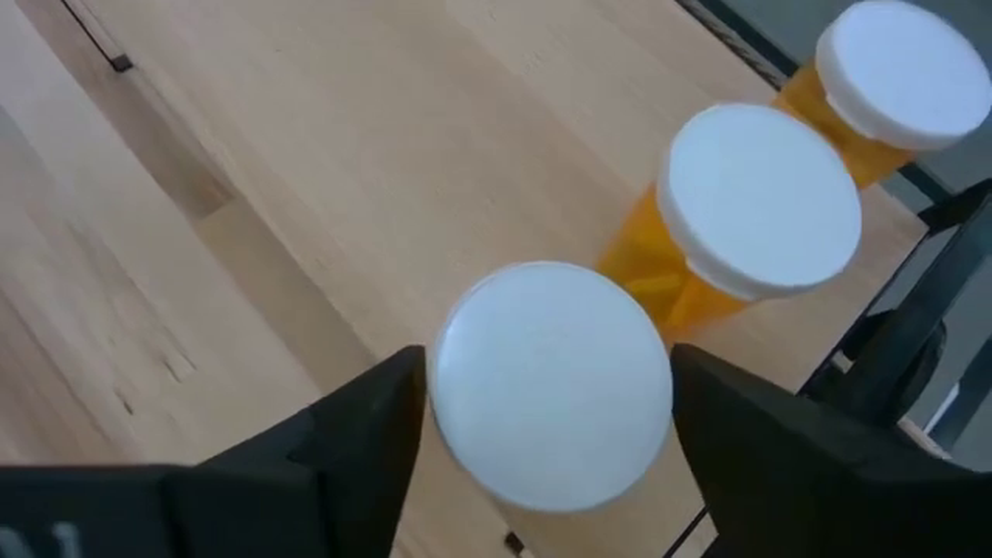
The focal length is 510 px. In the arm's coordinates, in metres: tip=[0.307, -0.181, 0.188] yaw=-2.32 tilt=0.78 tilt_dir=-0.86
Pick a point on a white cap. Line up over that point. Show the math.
White cap: pixel (549, 377)
Spot straight below the gripper: (549, 366)
Offset right in the image ≈ -0.003 m
Offset up in the image ≈ -0.006 m
Image right, in the arm's axes = (cos(yaw), sin(yaw)) = (cos(-2.32), sin(-2.32)) = (-0.681, -0.732)
Image up, in the arm's axes = (-sin(yaw), cos(yaw)) = (0.732, -0.681)
Move = offset right · image right + offset up · image up = -0.003 · (-0.681, -0.732) + (-0.006) · (0.732, -0.681) = (-0.002, 0.006) m
Target = tip + move = (0.307, -0.181) + (-0.002, 0.006) = (0.305, -0.175) m
Distance to move = √((-0.002)² + 0.006²) = 0.006 m
Lined up to begin with (within 0.02 m)? 0.006 < 0.02, so yes
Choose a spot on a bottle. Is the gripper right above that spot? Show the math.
Bottle: pixel (738, 234)
Spot straight below the gripper: (549, 366)
Offset right in the image ≈ 0.037 m
Offset up in the image ≈ 0.023 m
Image right, in the arm's axes = (cos(yaw), sin(yaw)) = (cos(-2.32), sin(-2.32)) = (-0.681, -0.732)
Image up, in the arm's axes = (-sin(yaw), cos(yaw)) = (0.732, -0.681)
Move = offset right · image right + offset up · image up = 0.037 · (-0.681, -0.732) + 0.023 · (0.732, -0.681) = (-0.008, -0.043) m
Target = tip + move = (0.307, -0.181) + (-0.008, -0.043) = (0.299, -0.224) m
Distance to move = √((-0.008)² + (-0.043)²) = 0.044 m
Lined up (within 0.02 m)? 0.044 ≥ 0.02, so no
